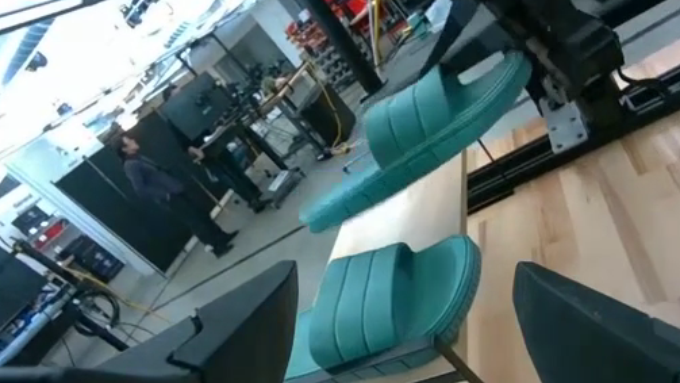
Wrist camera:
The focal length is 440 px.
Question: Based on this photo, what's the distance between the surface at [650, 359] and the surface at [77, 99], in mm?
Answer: Approximately 5414mm

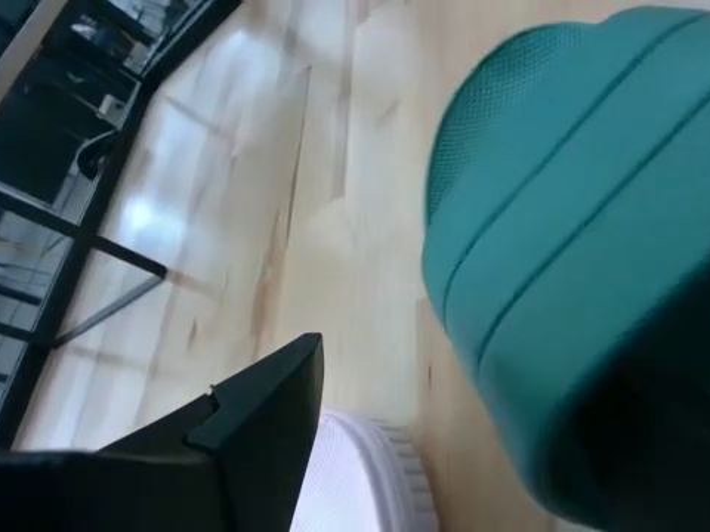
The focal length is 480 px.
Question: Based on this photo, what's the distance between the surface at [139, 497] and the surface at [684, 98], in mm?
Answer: Approximately 104mm

